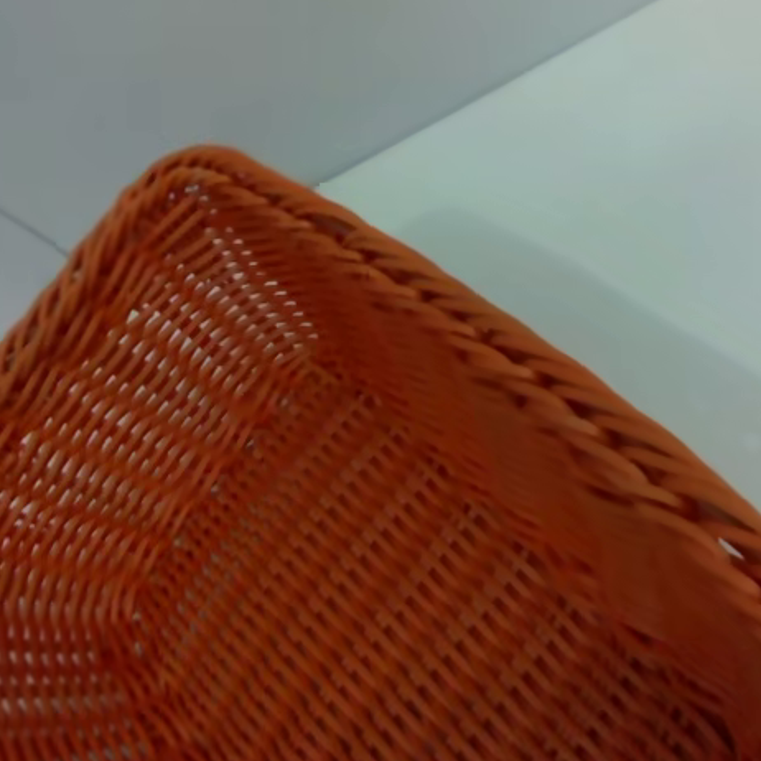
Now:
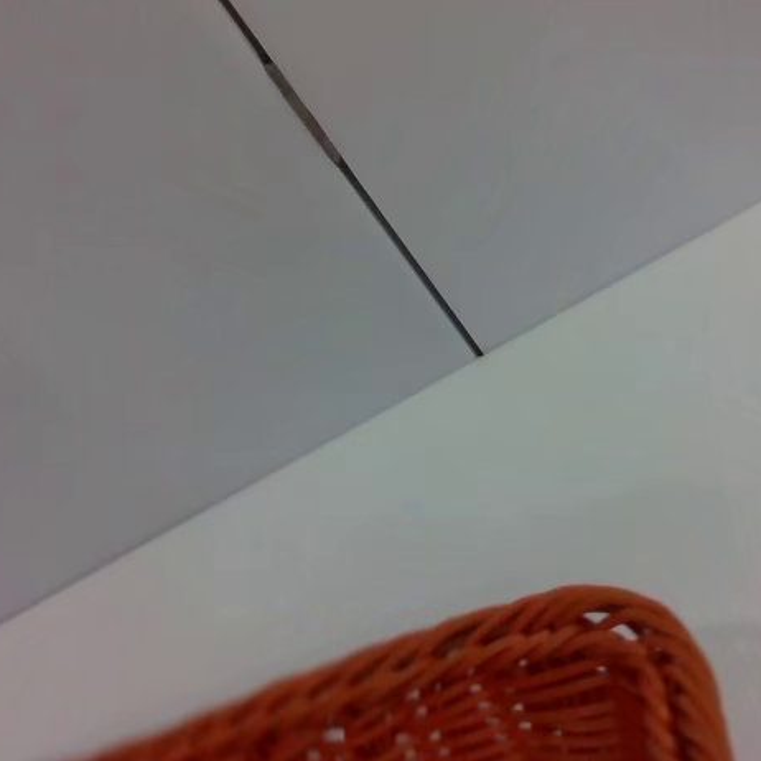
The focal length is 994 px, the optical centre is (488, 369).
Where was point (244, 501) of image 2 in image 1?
[533, 86]
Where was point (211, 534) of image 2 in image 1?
[498, 123]
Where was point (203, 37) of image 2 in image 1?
out of view
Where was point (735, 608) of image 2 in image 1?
out of view
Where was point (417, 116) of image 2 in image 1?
out of view
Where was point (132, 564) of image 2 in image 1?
[411, 154]
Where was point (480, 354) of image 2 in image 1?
out of view
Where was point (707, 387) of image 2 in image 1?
out of view
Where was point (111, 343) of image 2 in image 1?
out of view
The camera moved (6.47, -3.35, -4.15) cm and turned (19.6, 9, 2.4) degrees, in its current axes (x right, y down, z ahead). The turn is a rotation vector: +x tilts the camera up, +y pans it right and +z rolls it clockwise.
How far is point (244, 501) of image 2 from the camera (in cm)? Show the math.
Same point in image 1: (533, 86)
Lens distortion: small
Without the rotation = (533, 86) rotated by (-19.6, -9, -2.4) degrees = (372, 435)
Shift in x = 372 - 244 = 128 px
Pixels from centre = 372 - 488 = -116 px
Depth = (focal length · move right - pixels from centre · move ahead) / shift = (994 · 6.47 - (-116) · (-4.15)) / 128 = (6431.18 - 481.4) / 128 = 5949.78 / 128 = 46.5 cm
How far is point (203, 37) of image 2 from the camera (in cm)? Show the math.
Same point in image 1: out of view, so can't triangulate
Estimated depth ≈ 35.5 cm
